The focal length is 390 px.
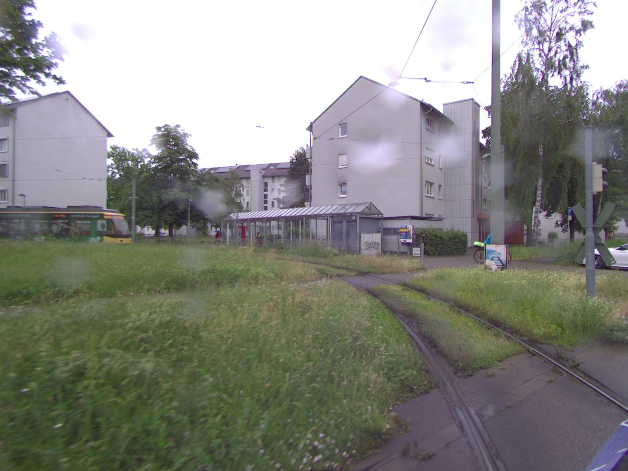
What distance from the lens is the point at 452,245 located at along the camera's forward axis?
24.7 metres

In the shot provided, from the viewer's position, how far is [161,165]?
42059 millimetres

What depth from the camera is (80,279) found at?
8.88 metres

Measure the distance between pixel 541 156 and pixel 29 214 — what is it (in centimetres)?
3758

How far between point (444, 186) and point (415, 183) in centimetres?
568

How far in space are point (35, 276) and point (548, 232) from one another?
257 feet

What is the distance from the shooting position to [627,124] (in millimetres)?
31017

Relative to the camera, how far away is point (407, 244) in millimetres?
24337

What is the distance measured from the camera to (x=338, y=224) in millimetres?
25382

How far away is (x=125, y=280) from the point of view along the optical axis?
9.68 meters

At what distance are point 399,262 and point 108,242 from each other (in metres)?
19.3

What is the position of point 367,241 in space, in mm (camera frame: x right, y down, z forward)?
(3289, 361, 23776)

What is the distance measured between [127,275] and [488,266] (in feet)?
34.4

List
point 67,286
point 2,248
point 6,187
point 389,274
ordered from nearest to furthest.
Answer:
point 67,286 → point 389,274 → point 2,248 → point 6,187

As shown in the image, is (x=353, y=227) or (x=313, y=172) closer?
(x=353, y=227)

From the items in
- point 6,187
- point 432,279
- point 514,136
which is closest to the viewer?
point 432,279

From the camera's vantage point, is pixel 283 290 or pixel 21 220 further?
pixel 21 220

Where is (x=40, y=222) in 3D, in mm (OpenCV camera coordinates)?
(-21222, -994, 30704)

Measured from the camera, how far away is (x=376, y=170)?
3305 centimetres

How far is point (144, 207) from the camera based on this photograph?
40104mm

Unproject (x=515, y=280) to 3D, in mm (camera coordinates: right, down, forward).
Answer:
(4783, 1028, 9130)

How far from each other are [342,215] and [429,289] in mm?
17878

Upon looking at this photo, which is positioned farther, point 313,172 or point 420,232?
point 313,172
